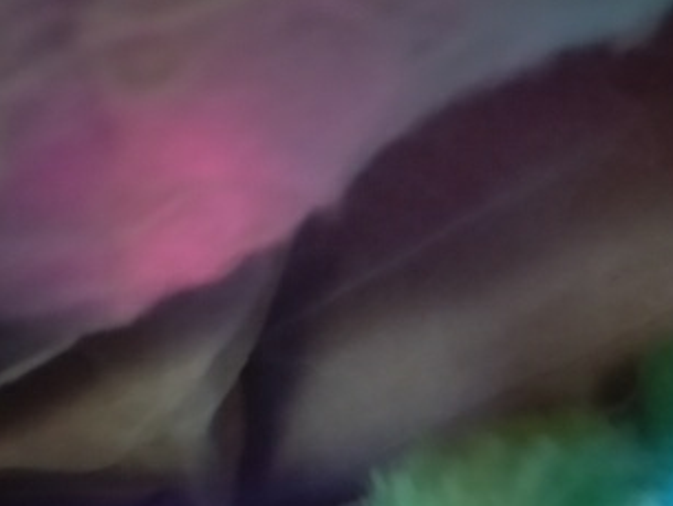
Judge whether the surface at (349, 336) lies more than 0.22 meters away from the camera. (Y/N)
N

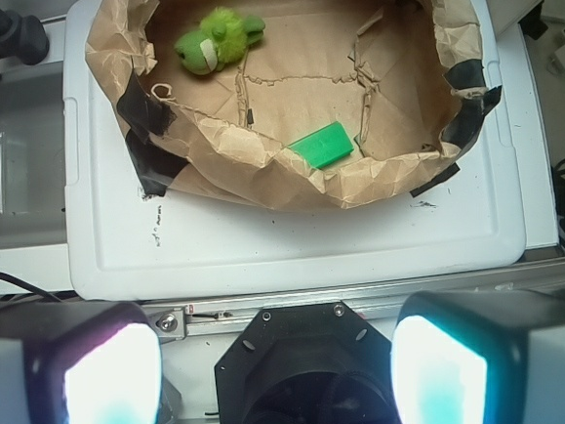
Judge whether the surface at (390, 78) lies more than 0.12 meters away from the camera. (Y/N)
Y

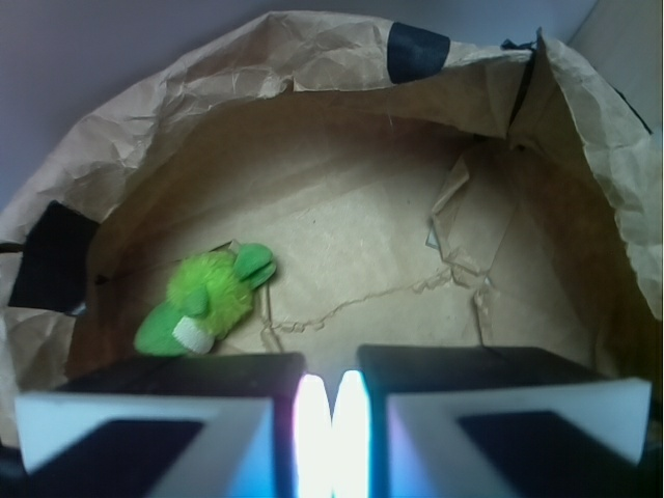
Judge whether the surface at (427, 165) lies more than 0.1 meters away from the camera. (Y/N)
Y

